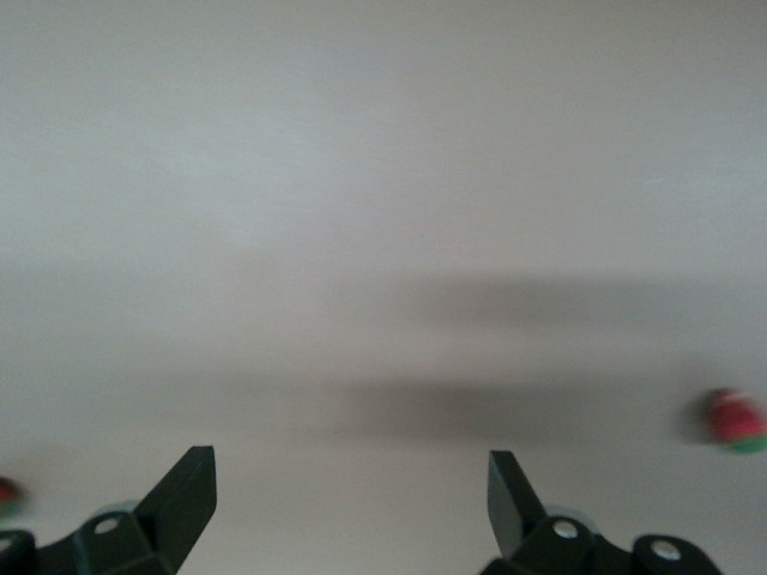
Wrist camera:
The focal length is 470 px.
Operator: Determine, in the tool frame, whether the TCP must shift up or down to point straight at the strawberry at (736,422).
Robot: Down.
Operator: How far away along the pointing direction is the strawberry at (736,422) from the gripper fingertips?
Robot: Approximately 4.2 inches.
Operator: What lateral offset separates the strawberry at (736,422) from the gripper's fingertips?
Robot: 8.7 inches to the right.
